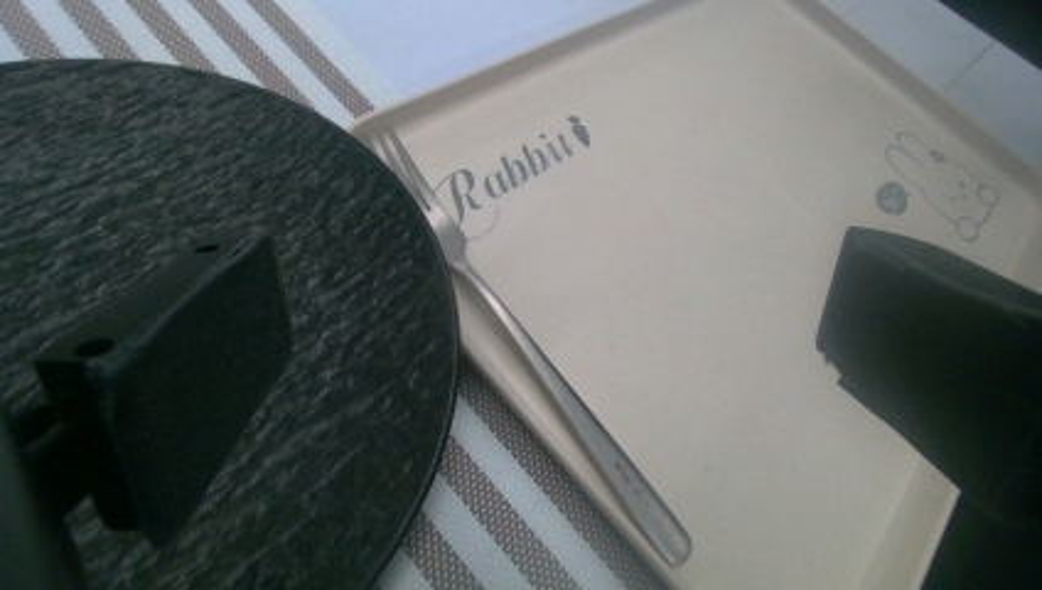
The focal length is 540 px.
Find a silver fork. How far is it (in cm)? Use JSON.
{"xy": [659, 527], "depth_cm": 17.8}
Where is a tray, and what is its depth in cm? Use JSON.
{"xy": [659, 161], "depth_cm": 26.8}
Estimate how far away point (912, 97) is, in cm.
36.6
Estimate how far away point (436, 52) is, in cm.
26.9
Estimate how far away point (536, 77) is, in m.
0.274
